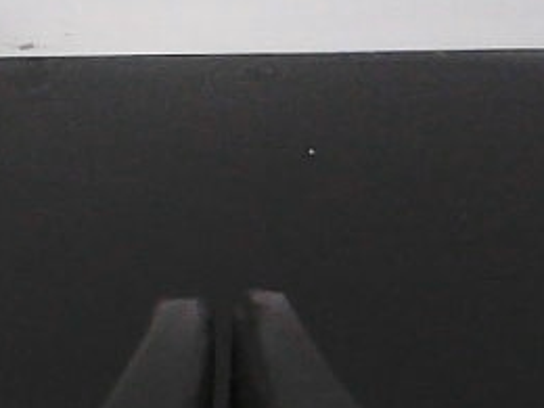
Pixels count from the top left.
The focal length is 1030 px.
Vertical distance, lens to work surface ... 379 millimeters
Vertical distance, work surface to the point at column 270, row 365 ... 303 millimeters
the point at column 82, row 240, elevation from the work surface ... 0 millimeters
